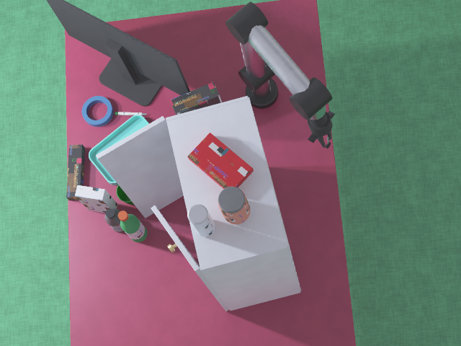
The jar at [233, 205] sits 238 centimeters from the camera.
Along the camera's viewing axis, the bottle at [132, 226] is 301 centimeters out.
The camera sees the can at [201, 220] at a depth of 236 centimeters.
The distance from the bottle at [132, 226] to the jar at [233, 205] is 71 centimeters.
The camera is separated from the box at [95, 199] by 304 centimeters.
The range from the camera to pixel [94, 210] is 320 centimeters.
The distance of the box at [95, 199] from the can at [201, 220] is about 77 centimeters.
